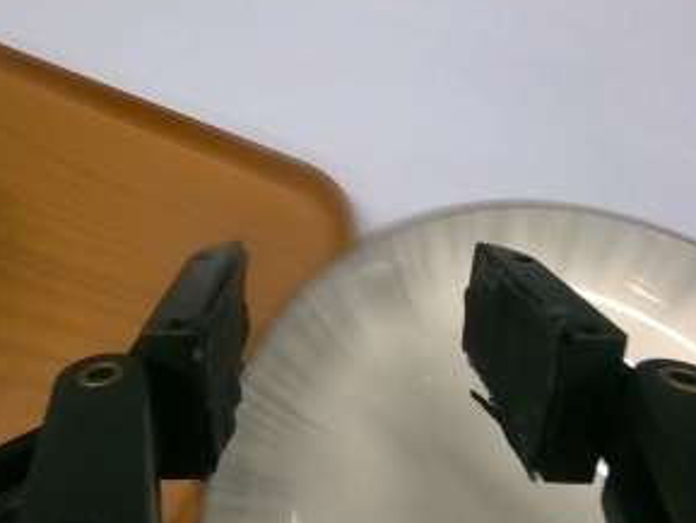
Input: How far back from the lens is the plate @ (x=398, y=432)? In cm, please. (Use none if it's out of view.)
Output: It's about 16.1cm away.
